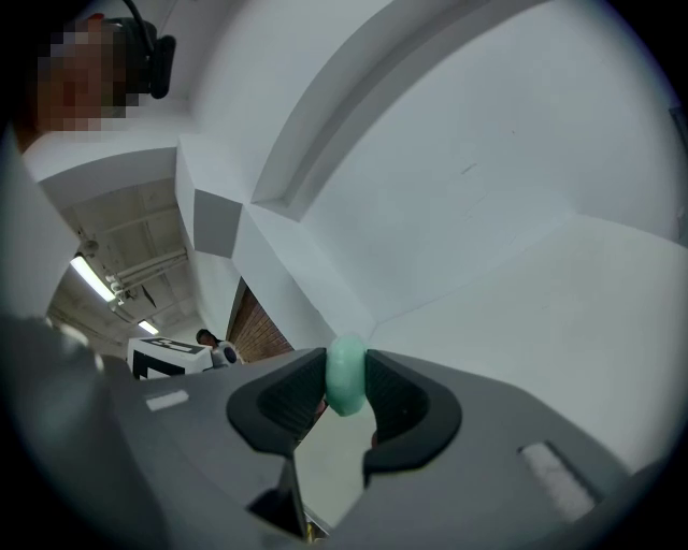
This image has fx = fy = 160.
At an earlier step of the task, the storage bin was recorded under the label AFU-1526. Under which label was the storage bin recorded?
AFU-1526

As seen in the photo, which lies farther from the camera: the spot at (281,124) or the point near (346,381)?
The spot at (281,124)

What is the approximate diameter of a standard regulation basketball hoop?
A standard regulation basketball hoop is approximately 46 centimetres (18 inches) in diameter.

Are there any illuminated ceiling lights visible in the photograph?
Yes, there are.

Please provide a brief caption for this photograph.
Robotic gripper holding a small green object

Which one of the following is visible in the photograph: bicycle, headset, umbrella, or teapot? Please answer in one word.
Headset

